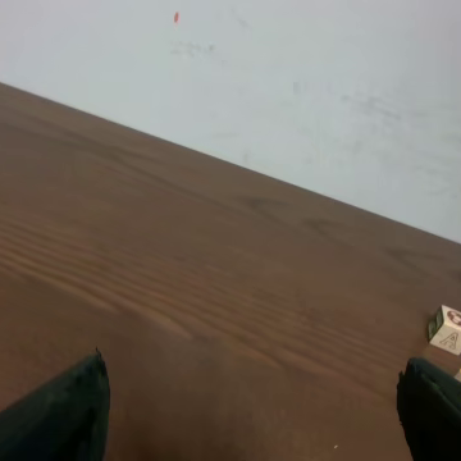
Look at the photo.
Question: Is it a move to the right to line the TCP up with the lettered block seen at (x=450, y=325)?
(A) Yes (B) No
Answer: (A) Yes

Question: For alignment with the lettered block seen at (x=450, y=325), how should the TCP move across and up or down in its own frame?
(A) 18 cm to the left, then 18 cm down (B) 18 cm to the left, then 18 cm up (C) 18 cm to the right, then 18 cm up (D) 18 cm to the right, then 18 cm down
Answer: (D) 18 cm to the right, then 18 cm down

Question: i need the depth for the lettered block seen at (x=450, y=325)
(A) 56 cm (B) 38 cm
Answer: (B) 38 cm

